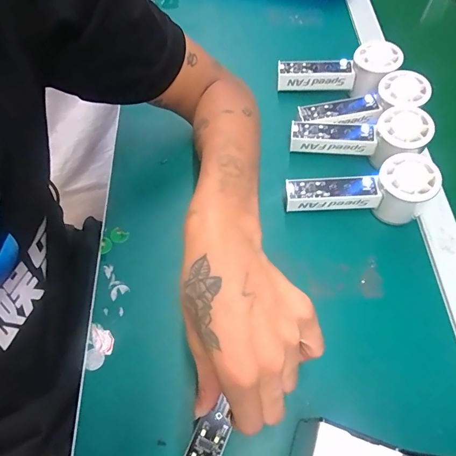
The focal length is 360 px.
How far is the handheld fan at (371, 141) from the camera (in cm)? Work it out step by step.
Opposite edges: (290, 150), (434, 130)
Actual size ≈ 17.0 cm
Size in the image = √((434 - 290)² + (150 - 130)²) = 145 px
Depth = focal length · actual size / size in the image = 360 · 17.0 / 145 = 42.2 cm
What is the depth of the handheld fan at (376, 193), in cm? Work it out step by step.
Opposite edges: (285, 210), (441, 174)
Actual size ≈ 16.7 cm
Size in the image = √((441 - 285)² + (210 - 174)²) = 160 px
Depth = focal length · actual size / size in the image = 360 · 16.7 / 160 = 37.6 cm
